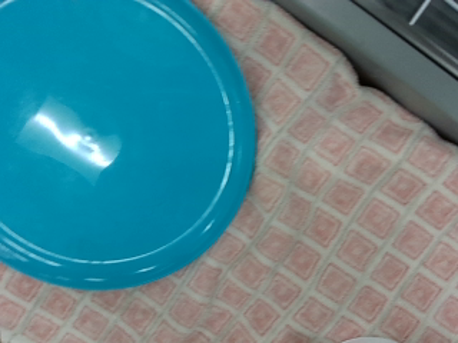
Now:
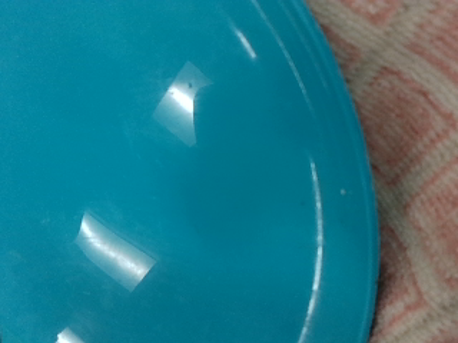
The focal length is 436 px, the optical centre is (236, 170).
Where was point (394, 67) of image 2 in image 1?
[252, 55]
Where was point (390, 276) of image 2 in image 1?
[259, 129]
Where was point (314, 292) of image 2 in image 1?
[233, 144]
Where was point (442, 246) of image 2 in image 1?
[274, 113]
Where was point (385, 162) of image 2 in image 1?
[253, 89]
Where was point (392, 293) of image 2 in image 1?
[261, 135]
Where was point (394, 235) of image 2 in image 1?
[259, 114]
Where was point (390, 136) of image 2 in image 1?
[253, 79]
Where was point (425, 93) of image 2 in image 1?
[263, 63]
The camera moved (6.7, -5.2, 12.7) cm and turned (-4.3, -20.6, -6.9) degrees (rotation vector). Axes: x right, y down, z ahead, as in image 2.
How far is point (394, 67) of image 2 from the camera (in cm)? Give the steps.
Match in image 1: (252, 55)
Lens distortion: small
Without the rotation = (252, 55) rotated by (4.3, 20.6, 6.9) degrees = (439, 20)
Disparity in y = 20 - 67 = -47 px
Pixels from centre = 20 - 170 = -150 px
Depth = (focal length * move down - pixels from centre * move ahead) / disparity = (436 * (-5.2) - (-150) * 12.7) / (-47) = (-2267.2 - (-1905)) / (-47) = -362.2 / (-47) = 7.7 cm
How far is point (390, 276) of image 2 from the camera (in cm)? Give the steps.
Match in image 1: (259, 129)
Lens distortion: small
Without the rotation = (259, 129) rotated by (4.3, 20.6, 6.9) degrees = (435, 104)
Disparity in y = 104 - 276 = -172 px
Pixels from centre = 104 - 170 = -66 px
Depth = (focal length * move down - pixels from centre * move ahead) / disparity = (436 * (-5.2) - (-66) * 12.7) / (-172) = (-2267.2 - (-838.2)) / (-172) = -1429 / (-172) = 8.3 cm
